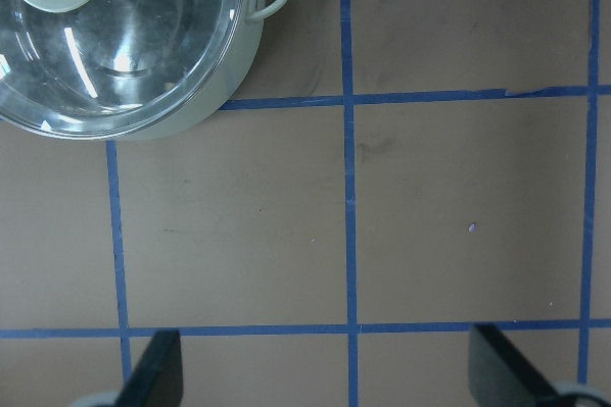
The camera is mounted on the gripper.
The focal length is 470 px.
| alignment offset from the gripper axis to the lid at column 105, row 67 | Left: 6.0 inches, up: 4.4 inches |
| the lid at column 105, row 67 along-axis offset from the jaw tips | 8.6 inches |
